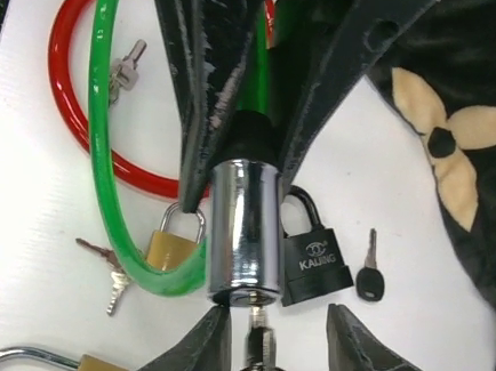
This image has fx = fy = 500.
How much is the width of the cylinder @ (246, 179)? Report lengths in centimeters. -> around 2.1 centimeters
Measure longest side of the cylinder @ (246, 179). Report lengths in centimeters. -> around 4.3 centimeters
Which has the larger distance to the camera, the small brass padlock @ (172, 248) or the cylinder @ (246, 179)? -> the small brass padlock
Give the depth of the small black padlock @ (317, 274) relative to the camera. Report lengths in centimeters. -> around 35.6 centimeters
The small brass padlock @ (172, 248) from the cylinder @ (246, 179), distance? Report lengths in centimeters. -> around 19.0 centimeters
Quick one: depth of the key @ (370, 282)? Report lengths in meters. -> around 0.407 meters
